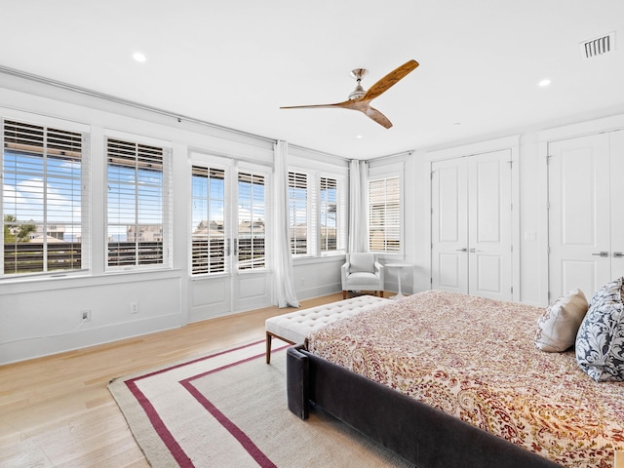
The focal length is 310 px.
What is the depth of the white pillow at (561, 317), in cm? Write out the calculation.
Opposite edges: (574, 289), (549, 352)
True size ≈ 36.0 cm
Size in the image = √((574 − 549)² + (352 − 289)²) = 68 px
Depth = focal length × true size ÷ size in the image = 310 × 36.0 ÷ 68 = 164.1 cm
